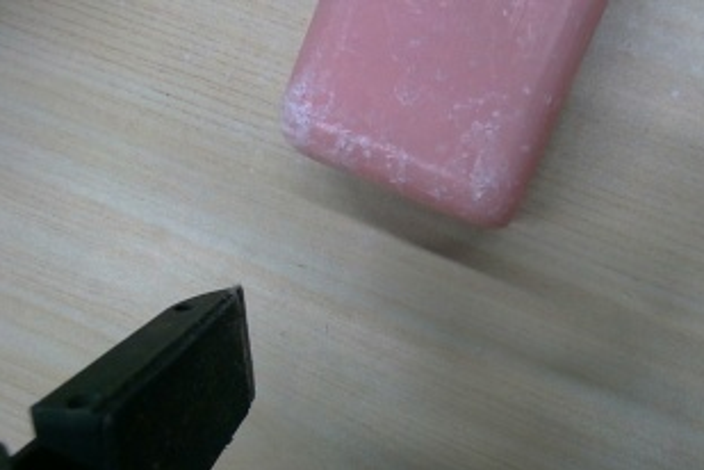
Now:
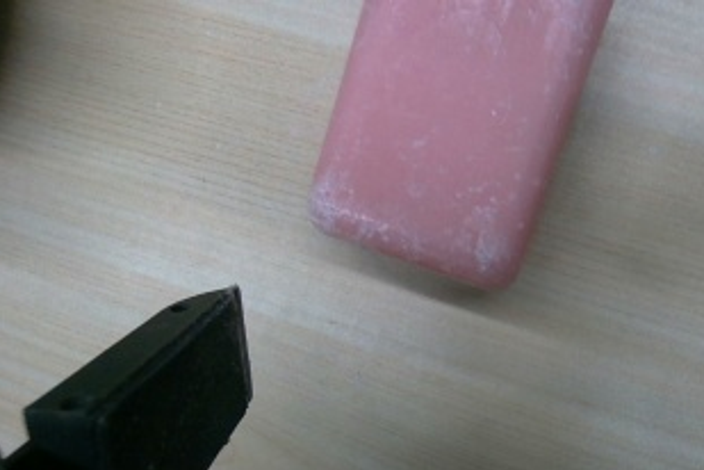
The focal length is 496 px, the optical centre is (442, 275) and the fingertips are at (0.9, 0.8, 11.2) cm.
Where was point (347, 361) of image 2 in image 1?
[314, 311]
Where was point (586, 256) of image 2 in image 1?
[591, 208]
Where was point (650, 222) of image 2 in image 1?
[665, 175]
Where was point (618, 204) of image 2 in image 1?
[631, 152]
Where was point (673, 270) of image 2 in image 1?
[687, 231]
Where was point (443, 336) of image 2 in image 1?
[424, 288]
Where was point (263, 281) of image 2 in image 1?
[225, 214]
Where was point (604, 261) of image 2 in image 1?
[611, 215]
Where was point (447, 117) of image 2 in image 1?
[451, 14]
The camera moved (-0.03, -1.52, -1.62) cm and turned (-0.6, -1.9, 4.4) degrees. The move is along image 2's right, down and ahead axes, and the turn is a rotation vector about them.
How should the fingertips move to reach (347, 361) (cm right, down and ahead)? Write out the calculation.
Match in image 1: (314, 311)
Lens distortion: small
With the camera's turn undone = (314, 311) rotated by (0.6, 1.9, -4.4) degrees = (334, 315)
Disparity in y = 315 - 361 = -46 px
Pixels from centre = 315 - 275 = 40 px
Depth = (focal length * move down - pixels from centre * move ahead) / disparity = (496 * (-1.52) - 40 * (-1.62)) / (-46) = (-753.92 - (-64.8)) / (-46) = -689.12 / (-46) = 15.0 cm
Right of the camera = (x - centre x) * depth / focal length = (347 - 442) * 15.0 / 496 = -2.9 cm
Down from the camera = (y - centre y) * depth / focal length = (361 - 275) * 15.0 / 496 = 2.6 cm
Offset = (right, down, depth) - fingertips = (-2.9, 2.6, 15.0) - (0.9, 0.8, 11.2) = (-3.8, 1.8, 3.8) cm
Between the fingers? no
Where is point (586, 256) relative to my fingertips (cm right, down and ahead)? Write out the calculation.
Match in image 1: (591, 208)
Lens distortion: small
With the camera's turn undone = (591, 208) rotated by (0.6, 1.9, -4.4) degrees = (603, 190)
Disparity in y = 190 - 256 = -66 px
Pixels from centre = 190 - 275 = -85 px
Depth = (focal length * move down - pixels from centre * move ahead) / disparity = (496 * (-1.52) - (-85) * (-1.62)) / (-66) = (-753.92 - 137.7) / (-66) = -891.62 / (-66) = 13.5 cm
Right of the camera = (x - centre x) * depth / focal length = (586 - 442) * 13.5 / 496 = 3.9 cm
Down from the camera = (y - centre y) * depth / focal length = (256 - 275) * 13.5 / 496 = -0.5 cm
Offset = (right, down, depth) - fingertips = (3.9, -0.5, 13.5) - (0.9, 0.8, 11.2) = (3.0, -1.3, 2.3) cm
Between the fingers? no
